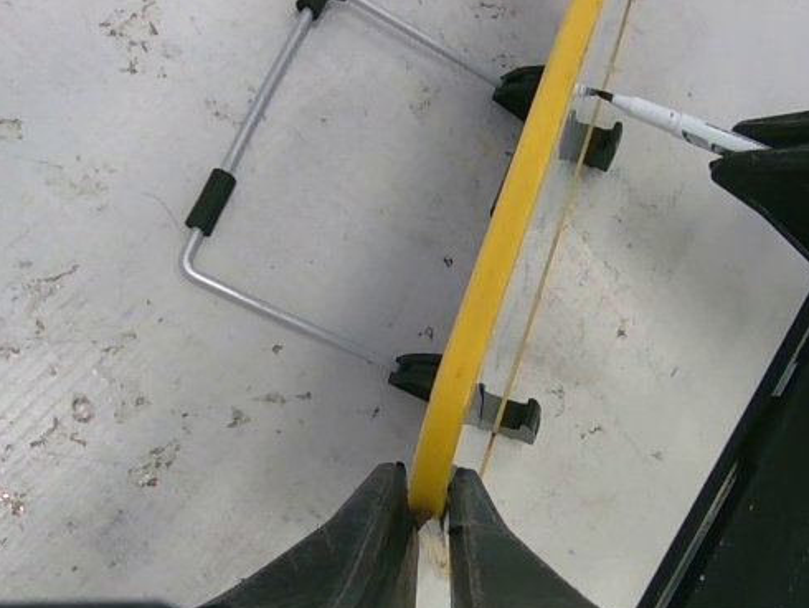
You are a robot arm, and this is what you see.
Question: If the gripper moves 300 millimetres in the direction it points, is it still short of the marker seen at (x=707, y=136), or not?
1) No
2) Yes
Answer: 1) No

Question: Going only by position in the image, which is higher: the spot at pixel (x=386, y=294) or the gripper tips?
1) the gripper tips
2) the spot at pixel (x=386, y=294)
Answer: 2) the spot at pixel (x=386, y=294)

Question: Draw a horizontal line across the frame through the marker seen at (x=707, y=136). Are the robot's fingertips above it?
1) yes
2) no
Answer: 2) no

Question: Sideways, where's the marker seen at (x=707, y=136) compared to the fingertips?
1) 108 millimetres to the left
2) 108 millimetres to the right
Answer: 2) 108 millimetres to the right

